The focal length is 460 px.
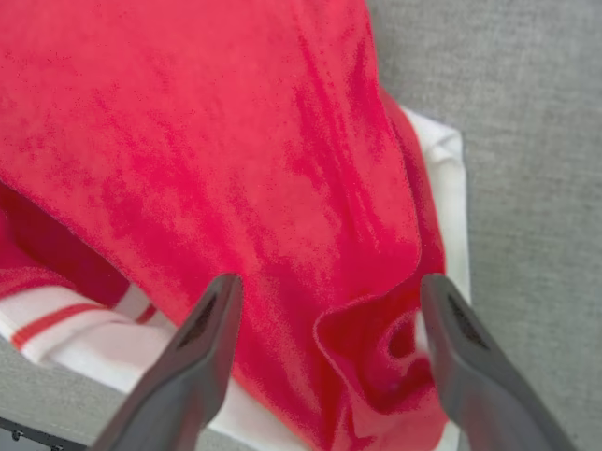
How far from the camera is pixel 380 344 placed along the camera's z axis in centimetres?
13.4

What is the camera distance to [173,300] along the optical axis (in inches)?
6.00

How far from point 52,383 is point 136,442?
0.139m

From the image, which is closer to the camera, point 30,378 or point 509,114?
point 509,114

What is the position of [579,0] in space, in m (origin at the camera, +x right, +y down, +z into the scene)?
(0.074, -0.060, 0.122)

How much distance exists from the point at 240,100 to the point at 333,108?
2.9cm

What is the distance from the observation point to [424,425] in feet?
0.430

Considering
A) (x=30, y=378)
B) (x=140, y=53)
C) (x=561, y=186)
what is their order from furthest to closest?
(x=30, y=378) > (x=140, y=53) > (x=561, y=186)

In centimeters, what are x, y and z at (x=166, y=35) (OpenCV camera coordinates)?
(-4.0, -5.7, 14.4)

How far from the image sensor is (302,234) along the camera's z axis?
14.0 cm

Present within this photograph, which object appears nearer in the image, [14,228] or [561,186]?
[561,186]

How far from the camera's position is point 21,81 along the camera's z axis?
15.7cm

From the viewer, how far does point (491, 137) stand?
128 millimetres

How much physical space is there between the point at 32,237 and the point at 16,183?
0.020 meters

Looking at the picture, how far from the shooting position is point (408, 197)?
5.01 inches

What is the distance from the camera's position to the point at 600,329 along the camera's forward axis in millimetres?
124

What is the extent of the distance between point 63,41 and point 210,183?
65 mm

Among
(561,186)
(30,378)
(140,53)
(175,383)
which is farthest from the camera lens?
(30,378)

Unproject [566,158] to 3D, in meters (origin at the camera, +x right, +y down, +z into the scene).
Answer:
(0.073, -0.019, 0.124)

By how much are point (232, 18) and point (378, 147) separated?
5.6 centimetres

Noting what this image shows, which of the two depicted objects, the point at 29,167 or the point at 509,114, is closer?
the point at 509,114

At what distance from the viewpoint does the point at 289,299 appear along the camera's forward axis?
143 mm

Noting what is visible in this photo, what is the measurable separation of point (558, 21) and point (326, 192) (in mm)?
78
